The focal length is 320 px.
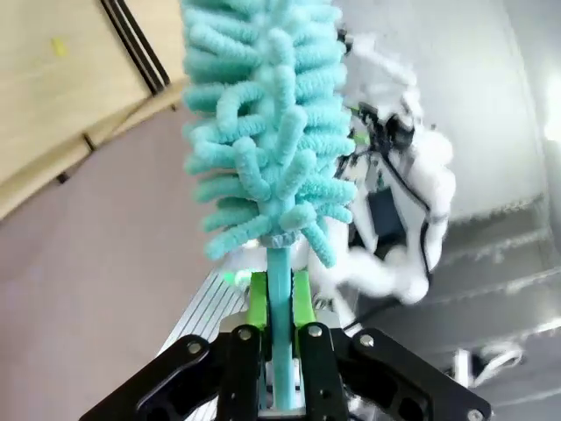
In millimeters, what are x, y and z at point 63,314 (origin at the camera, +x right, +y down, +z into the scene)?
(-396, 180, 465)

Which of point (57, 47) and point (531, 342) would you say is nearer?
point (57, 47)

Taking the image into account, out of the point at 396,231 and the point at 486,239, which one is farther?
the point at 486,239

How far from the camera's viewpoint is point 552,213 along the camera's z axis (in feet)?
9.23

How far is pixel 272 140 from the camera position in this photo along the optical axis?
106mm

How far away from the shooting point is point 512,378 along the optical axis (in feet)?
7.59

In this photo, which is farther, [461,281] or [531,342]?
[461,281]

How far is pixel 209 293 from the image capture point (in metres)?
0.96

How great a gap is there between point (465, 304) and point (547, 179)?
1.79m

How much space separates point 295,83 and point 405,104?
0.72m

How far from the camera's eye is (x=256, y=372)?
88 mm

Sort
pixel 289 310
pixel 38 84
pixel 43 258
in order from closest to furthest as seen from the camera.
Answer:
1. pixel 289 310
2. pixel 38 84
3. pixel 43 258

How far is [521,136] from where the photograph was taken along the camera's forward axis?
9.140 ft

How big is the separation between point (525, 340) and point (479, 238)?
144.2cm

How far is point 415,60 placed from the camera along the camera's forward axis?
9.291ft

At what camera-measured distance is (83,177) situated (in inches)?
22.28

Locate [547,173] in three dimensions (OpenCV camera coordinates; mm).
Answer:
(3064, -483, 2712)

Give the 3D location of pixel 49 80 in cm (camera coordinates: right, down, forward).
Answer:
(-22.1, -12.9, 22.6)

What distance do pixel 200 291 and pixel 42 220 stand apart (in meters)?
0.55

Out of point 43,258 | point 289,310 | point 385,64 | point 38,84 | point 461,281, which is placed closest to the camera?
point 289,310

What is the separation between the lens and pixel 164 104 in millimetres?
594

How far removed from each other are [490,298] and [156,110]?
370.1 cm

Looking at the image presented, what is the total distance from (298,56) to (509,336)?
3.76 metres
